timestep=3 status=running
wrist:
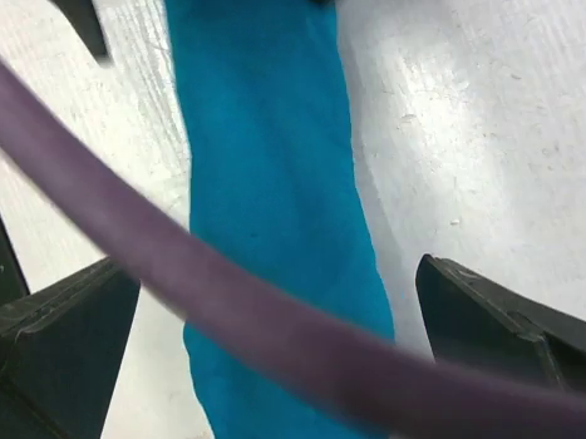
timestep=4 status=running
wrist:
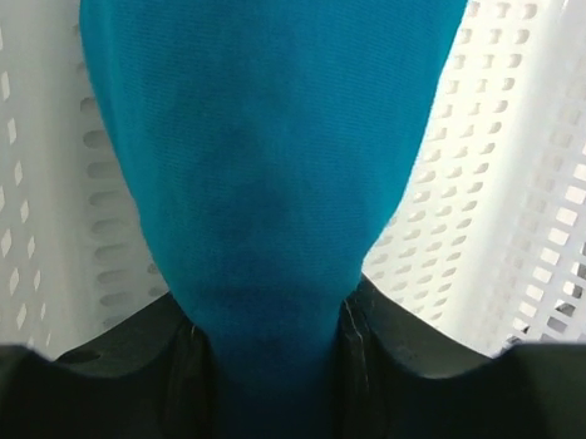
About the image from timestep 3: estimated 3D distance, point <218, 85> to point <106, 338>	11.7 centimeters.
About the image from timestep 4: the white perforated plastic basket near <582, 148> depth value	23.7 centimeters.
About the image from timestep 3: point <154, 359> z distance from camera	26.1 centimeters.
